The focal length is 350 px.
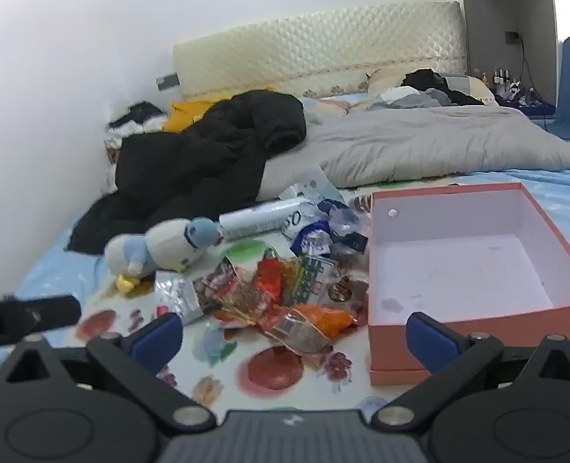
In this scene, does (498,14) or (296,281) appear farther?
(498,14)

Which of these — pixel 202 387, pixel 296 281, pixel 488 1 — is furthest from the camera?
pixel 488 1

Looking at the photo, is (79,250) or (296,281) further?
(79,250)

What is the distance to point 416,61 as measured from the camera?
1791mm

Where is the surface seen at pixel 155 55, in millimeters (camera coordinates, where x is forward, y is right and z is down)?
(2029, -882, -1192)

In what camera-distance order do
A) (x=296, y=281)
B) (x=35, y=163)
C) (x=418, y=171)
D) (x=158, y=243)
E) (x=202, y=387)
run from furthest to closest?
(x=35, y=163) → (x=418, y=171) → (x=158, y=243) → (x=296, y=281) → (x=202, y=387)

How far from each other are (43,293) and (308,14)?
1.922 metres

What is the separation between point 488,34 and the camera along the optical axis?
5.322 feet

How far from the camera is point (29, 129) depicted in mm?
1289

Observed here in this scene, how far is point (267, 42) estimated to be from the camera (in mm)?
1862

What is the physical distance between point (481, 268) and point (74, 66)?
2.147 meters

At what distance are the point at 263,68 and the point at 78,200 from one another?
1315 mm

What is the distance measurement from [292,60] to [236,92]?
1.290 feet

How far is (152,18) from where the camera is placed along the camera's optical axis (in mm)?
1886

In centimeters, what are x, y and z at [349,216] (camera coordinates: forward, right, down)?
(65.8, 12.3, -2.9)

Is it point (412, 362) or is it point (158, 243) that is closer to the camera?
point (412, 362)

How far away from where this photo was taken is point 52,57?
138.9cm

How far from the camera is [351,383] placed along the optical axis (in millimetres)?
426

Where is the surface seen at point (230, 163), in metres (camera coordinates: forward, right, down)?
(0.948, -0.150, -0.188)

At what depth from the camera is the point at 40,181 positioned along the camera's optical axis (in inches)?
54.04

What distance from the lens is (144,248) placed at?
0.688 meters

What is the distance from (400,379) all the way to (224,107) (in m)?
0.981

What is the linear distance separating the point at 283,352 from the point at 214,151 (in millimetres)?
611
